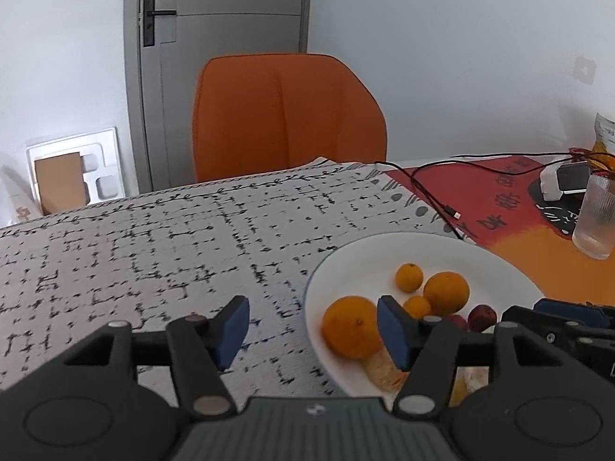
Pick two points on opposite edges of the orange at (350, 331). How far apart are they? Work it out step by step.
Physical span ≈ 4.3 cm
Opposite edges: (344, 296), (355, 359)
Span in the image = √((355 − 344)² + (359 − 296)²) = 64 px
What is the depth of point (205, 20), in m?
1.342
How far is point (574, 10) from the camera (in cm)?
52.3
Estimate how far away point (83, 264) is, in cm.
29.9
